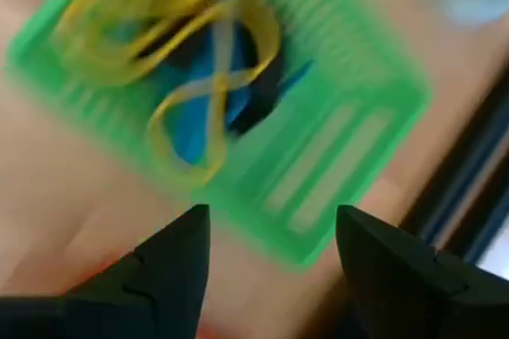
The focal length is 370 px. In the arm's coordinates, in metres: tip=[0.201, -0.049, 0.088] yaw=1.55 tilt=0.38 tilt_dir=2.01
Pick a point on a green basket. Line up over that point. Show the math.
Green basket: pixel (306, 161)
Spot straight below the gripper: (199, 159)
Error right in the image: about 0.061 m
Error up in the image: about -0.003 m
Image right, in the arm's axes = (cos(yaw), sin(yaw)) = (cos(1.55), sin(1.55)) = (0.021, 1.000)
Image up, in the arm's axes = (-sin(yaw), cos(yaw)) = (-1.000, 0.021)
Move = error right * image right + error up * image up = 0.061 * (0.021, 1.000) + (-0.003) * (-1.000, 0.021) = (0.004, 0.061) m
Target = tip + move = (0.201, -0.049) + (0.004, 0.061) = (0.205, 0.012) m
Length of the move = sqrt(0.004^2 + 0.061^2) = 0.061 m
Lined up before moving (within 0.02 m)? 0.061 >= 0.02, so no
